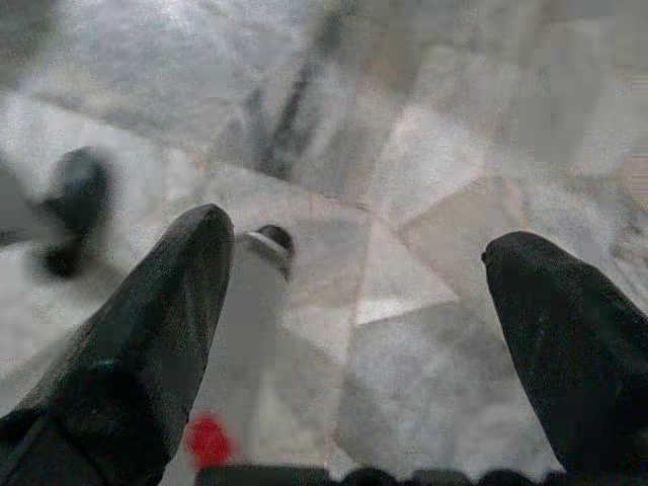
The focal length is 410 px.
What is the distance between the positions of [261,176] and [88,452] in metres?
0.574

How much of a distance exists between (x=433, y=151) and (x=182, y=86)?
1.269ft

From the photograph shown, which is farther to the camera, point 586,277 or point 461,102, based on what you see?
point 461,102

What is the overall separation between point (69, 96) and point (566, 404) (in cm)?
70.3

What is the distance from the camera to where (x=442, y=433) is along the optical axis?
66.5cm

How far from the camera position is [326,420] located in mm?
654

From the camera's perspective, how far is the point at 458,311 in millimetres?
651

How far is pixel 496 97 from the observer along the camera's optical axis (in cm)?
63.0

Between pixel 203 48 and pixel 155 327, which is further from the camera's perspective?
pixel 203 48

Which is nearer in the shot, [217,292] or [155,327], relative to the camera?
[155,327]

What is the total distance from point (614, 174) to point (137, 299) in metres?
0.772

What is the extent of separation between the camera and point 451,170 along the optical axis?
24.98 inches

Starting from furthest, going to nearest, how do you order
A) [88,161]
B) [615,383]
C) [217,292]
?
[88,161]
[217,292]
[615,383]

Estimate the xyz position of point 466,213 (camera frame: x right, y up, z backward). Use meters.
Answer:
(0.218, 0.040, -0.641)

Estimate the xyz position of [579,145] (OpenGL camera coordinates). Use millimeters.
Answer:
(397, 146, -645)

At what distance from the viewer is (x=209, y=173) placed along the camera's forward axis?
617 millimetres

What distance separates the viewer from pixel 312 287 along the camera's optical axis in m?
0.635

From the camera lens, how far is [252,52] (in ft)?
1.988

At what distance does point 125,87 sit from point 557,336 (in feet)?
2.184

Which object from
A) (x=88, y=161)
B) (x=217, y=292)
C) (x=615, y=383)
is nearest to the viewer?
(x=615, y=383)

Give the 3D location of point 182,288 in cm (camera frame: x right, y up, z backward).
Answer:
(-2.4, -0.8, -7.1)

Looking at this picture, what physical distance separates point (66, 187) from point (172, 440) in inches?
24.90

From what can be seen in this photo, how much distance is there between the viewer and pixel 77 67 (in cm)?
59.1
